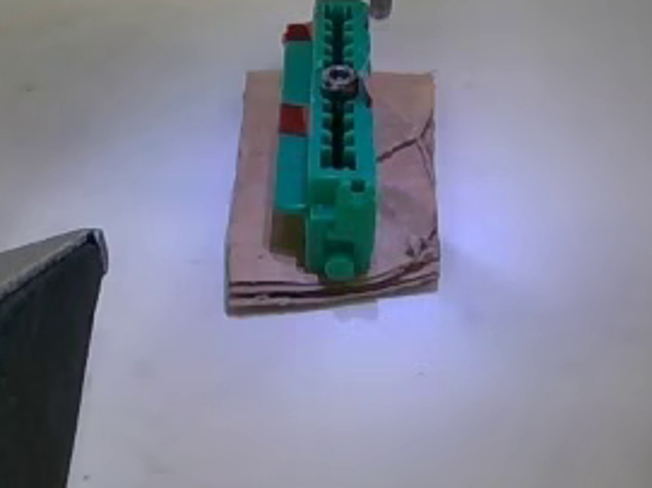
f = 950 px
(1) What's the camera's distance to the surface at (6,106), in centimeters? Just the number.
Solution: 15.1
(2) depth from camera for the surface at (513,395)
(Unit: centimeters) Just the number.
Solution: 10.7
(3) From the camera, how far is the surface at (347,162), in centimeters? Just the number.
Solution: 11.8
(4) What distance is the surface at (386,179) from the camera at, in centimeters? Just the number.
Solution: 13.0
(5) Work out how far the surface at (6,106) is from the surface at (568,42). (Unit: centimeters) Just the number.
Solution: 9.4
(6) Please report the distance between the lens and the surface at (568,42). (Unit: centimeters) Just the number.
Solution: 16.0
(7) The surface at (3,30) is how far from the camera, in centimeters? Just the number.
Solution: 16.8
